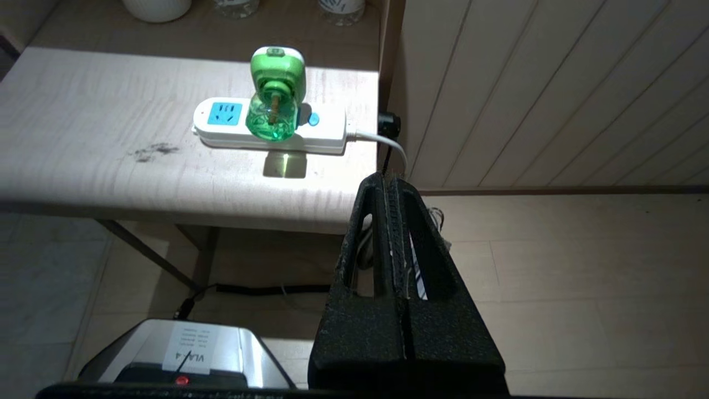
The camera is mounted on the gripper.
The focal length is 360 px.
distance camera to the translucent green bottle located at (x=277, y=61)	32.1 centimeters
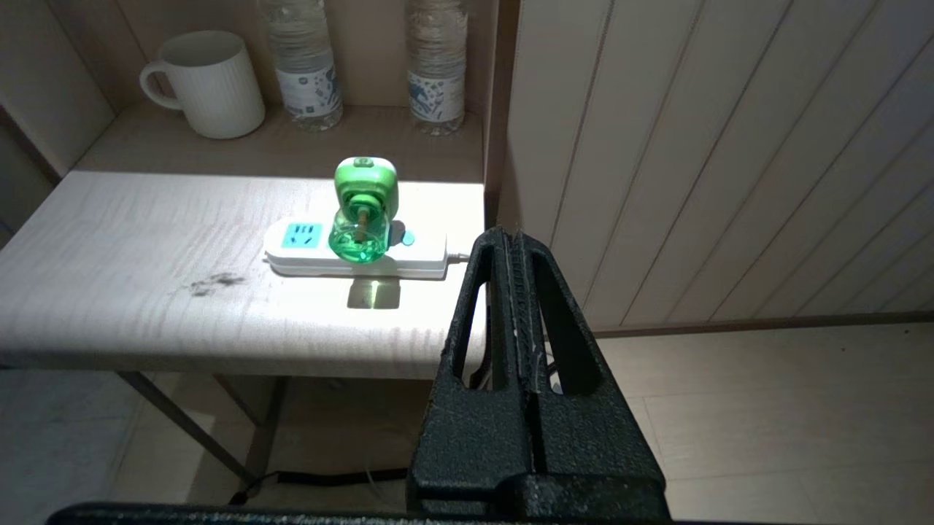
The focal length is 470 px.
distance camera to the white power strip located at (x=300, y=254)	41.8 centimeters
